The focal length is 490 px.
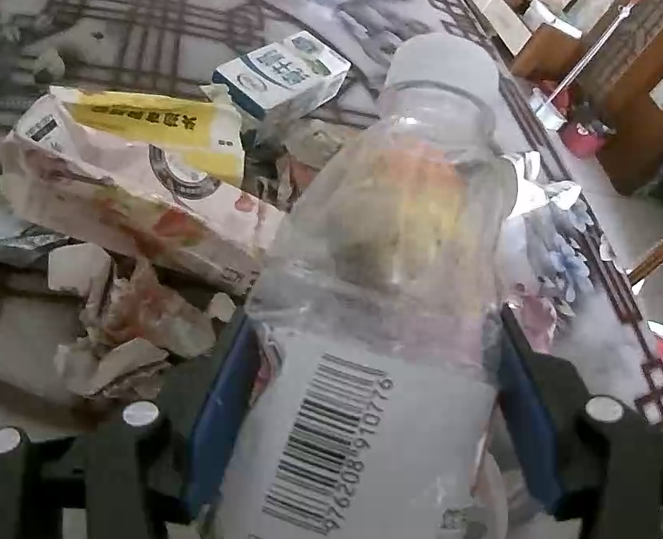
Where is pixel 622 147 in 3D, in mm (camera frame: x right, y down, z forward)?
(1541, -604, 2219)

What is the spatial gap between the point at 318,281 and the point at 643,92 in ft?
8.863

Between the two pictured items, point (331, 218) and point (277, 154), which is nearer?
point (331, 218)

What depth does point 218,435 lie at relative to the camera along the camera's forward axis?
0.091 m

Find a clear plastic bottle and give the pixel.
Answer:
(379,330)

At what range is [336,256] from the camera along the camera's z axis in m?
0.115

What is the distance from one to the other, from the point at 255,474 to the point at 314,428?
0.016 meters

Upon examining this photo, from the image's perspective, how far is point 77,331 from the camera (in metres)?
0.216

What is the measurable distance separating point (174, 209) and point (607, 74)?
2709 mm

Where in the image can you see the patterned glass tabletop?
(138, 10)

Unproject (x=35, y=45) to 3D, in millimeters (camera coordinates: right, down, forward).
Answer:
(-223, -152, 286)

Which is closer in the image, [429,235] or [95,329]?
[429,235]

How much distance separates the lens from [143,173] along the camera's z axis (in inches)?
7.99

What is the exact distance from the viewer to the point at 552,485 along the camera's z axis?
0.233 feet

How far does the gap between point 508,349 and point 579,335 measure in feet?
0.985

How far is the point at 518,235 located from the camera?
0.393 m

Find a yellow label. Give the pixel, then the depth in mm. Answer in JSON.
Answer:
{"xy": [162, 130], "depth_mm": 242}

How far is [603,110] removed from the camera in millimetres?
2219

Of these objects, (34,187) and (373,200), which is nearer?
(373,200)

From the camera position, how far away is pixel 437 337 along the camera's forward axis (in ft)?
0.345
